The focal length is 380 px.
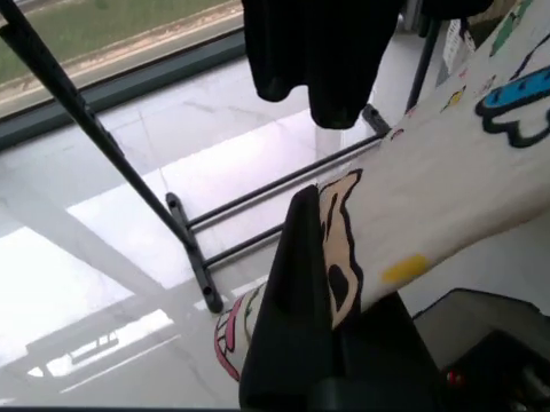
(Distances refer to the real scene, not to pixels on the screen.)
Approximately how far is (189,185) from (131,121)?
380mm

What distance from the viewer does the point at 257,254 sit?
1108 millimetres

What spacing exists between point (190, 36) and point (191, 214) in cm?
73.3

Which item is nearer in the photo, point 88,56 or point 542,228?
point 542,228

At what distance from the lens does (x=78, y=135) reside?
4.545ft

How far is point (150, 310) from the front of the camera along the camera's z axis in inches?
41.55

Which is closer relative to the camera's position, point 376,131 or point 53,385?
point 53,385

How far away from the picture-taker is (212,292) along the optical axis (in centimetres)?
102.5

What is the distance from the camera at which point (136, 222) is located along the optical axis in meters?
1.198

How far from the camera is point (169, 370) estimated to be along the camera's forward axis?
3.198ft

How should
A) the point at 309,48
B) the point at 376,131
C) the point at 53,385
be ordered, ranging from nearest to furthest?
the point at 309,48
the point at 53,385
the point at 376,131

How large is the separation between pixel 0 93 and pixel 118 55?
41.5cm

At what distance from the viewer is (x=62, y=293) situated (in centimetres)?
110.2

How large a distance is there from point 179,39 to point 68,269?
918mm

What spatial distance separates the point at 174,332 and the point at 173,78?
3.099 feet

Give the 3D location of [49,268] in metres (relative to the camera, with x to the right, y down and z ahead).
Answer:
(-0.678, 0.189, 1.144)

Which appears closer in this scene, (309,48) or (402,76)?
(309,48)

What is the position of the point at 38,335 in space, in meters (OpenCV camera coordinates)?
(-0.653, 0.360, 1.048)

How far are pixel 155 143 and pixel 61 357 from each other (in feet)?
2.371

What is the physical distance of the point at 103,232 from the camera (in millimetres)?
1190

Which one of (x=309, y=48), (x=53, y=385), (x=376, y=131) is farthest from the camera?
(x=376, y=131)

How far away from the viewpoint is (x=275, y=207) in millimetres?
1172

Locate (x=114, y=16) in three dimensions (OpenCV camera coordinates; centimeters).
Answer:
(-54.2, -64.1, 127.8)
